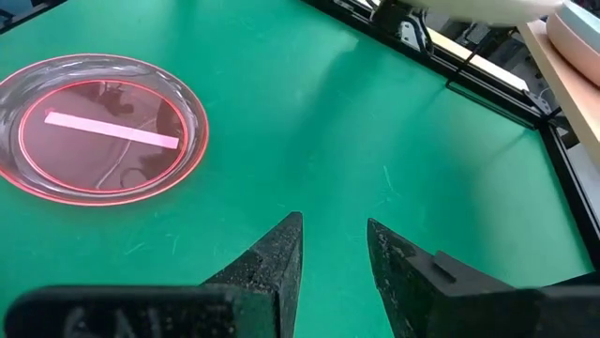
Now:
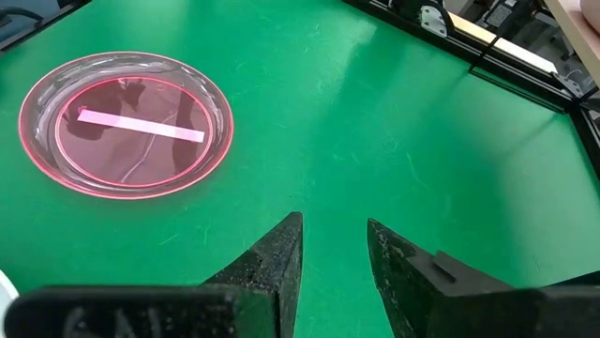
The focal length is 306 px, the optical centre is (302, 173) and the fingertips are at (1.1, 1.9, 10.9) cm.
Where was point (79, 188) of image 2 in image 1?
[40, 193]
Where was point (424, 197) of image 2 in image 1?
[398, 207]
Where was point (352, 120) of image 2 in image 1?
[329, 129]
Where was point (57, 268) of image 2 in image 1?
[12, 277]
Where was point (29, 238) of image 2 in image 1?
out of view
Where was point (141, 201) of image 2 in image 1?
[109, 207]
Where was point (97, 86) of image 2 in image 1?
[67, 89]
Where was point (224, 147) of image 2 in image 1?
[198, 154]
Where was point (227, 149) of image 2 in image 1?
[201, 156]
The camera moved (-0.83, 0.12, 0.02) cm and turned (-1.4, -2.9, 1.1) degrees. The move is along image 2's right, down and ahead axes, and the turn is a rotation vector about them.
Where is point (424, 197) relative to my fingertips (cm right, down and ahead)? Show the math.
Same point in image 1: (398, 207)
Lens distortion: small
Corrected for the turn = (398, 207) rotated by (1.4, 2.9, -1.1) degrees = (416, 198)
Disparity in x = 416 - 424 = -8 px, too small to triangulate
Estimated depth: about 32.2 cm
Right of the camera = (x - centre x) * depth / focal length = (424 - 302) * 32.2 / 306 = 12.8 cm
Down from the camera = (y - centre y) * depth / focal length = (197 - 173) * 32.2 / 306 = 2.5 cm
From the fingertips = (right, down, depth) - fingertips = (12.8, 2.5, 32.2) - (1.1, 1.9, 10.9) = (11.7, 0.6, 21.3) cm
Would the fingertips close on that exact spot? no
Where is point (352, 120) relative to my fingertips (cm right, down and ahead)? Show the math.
Same point in image 1: (329, 129)
Lens distortion: small
Corrected for the turn = (329, 129) rotated by (1.4, 2.9, -1.1) degrees = (344, 120)
Disparity in x = 344 - 352 = -8 px, too small to triangulate
Estimated depth: about 35.4 cm
Right of the camera = (x - centre x) * depth / focal length = (352 - 302) * 35.4 / 306 = 5.8 cm
Down from the camera = (y - centre y) * depth / focal length = (120 - 173) * 35.4 / 306 = -6.1 cm
From the fingertips = (right, down, depth) - fingertips = (5.8, -6.1, 35.4) - (1.1, 1.9, 10.9) = (4.7, -8.0, 24.5) cm
Would the fingertips close on that exact spot? no
